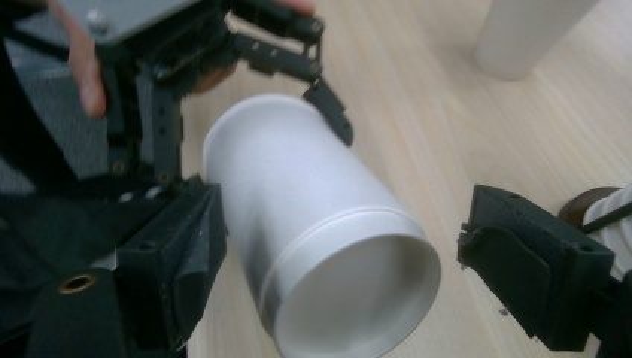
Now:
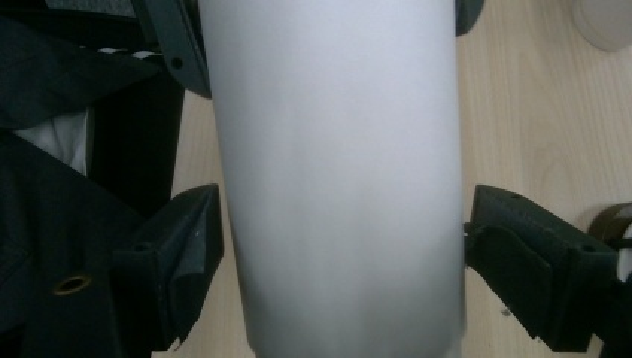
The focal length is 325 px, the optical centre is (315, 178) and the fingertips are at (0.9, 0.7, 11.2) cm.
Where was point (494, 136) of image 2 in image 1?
[440, 173]
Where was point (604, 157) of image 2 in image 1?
[546, 162]
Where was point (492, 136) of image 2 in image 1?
[438, 173]
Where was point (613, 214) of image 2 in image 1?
[569, 208]
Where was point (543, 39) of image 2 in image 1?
[458, 88]
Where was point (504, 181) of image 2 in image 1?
[457, 200]
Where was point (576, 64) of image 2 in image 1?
[493, 98]
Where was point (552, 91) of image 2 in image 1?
[480, 124]
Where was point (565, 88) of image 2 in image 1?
[491, 119]
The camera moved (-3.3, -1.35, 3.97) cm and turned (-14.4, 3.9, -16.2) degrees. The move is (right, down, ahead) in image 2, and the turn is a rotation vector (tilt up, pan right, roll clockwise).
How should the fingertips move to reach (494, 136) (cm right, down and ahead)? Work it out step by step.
Match in image 1: (440, 173)
Lens distortion: small
Without the rotation = (440, 173) rotated by (14.4, -3.9, 16.2) degrees = (426, 124)
Parallax in x = 426 - 494 = -68 px
Pixels from centre = 426 - 315 = 111 px
Depth = (focal length · move right - pixels from centre · move ahead) / parallax = (325 · (-3.3) - 111 · 3.97) / (-68) = (-1072.5 - 440.67) / (-68) = -1513.17 / (-68) = 22.3 cm
Right of the camera = (x - centre x) · depth / focal length = (494 - 315) · 22.3 / 325 = 12.3 cm
Down from the camera = (y - centre y) · depth / focal length = (136 - 178) · 22.3 / 325 = -2.9 cm
Offset = (right, down, depth) - fingertips = (12.3, -2.9, 22.3) - (0.9, 0.7, 11.2) = (11.4, -3.6, 11.1) cm
Between the fingers? no
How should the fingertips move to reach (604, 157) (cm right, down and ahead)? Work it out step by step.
Match in image 1: (546, 162)
Lens distortion: small
Without the rotation = (546, 162) rotated by (14.4, -3.9, 16.2) degrees = (525, 143)
Parallax in x = 525 - 604 = -79 px
Pixels from centre = 525 - 315 = 210 px
Depth = (focal length · move right - pixels from centre · move ahead) / parallax = (325 · (-3.3) - 210 · 3.97) / (-79) = (-1072.5 - 833.7) / (-79) = -1906.2 / (-79) = 24.1 cm
Right of the camera ≈ 21.7 cm
Down from the camera ≈ -1.6 cm
Offset = (right, down, depth) - fingertips = (21.7, -1.6, 24.1) - (0.9, 0.7, 11.2) = (20.8, -2.3, 12.9) cm
Between the fingers? no
